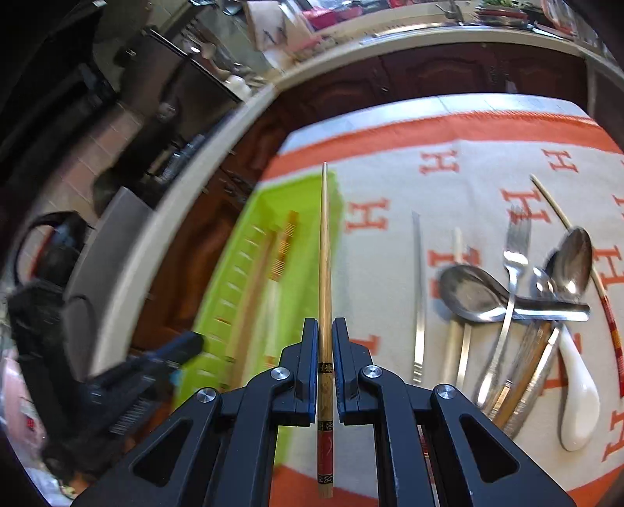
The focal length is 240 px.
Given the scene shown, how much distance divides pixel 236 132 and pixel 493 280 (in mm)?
590

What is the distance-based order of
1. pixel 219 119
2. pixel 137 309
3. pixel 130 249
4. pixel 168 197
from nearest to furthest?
pixel 137 309, pixel 130 249, pixel 168 197, pixel 219 119

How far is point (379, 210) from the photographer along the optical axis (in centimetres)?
24.9

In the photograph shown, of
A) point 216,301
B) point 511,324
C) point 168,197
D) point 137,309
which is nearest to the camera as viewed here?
point 511,324

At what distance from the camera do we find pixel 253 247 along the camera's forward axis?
28.9cm

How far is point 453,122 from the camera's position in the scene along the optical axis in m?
0.271

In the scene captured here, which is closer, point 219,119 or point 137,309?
point 137,309

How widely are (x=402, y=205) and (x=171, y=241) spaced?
1.265 ft

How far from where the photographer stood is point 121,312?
0.880 feet

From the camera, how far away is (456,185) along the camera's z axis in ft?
0.713

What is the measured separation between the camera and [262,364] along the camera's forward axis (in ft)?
0.699

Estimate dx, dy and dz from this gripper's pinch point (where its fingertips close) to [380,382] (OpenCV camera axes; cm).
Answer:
(1.8, 0.2, -5.7)

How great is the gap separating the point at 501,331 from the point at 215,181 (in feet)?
1.792

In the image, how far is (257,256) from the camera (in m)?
0.291

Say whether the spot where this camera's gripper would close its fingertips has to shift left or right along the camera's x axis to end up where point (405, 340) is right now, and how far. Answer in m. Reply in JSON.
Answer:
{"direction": "right", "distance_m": 0.063}

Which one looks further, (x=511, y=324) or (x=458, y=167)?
(x=458, y=167)

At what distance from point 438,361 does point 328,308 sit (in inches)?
3.83

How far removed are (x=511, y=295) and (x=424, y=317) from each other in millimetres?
74

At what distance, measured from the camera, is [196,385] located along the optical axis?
20.2 cm

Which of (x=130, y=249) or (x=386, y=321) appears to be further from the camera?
(x=130, y=249)

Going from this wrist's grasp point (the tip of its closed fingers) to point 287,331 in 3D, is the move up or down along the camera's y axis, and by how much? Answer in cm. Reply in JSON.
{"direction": "down", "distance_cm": 2.4}

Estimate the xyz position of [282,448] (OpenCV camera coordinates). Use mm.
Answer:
(-34, 157, 162)

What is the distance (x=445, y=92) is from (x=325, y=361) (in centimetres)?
80.7

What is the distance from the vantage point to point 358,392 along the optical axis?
74 mm

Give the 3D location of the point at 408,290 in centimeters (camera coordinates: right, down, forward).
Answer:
(7.2, 1.9, 19.0)

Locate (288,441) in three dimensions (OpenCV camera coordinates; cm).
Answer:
(-3.0, 14.9, 16.4)

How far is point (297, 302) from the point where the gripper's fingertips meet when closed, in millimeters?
108
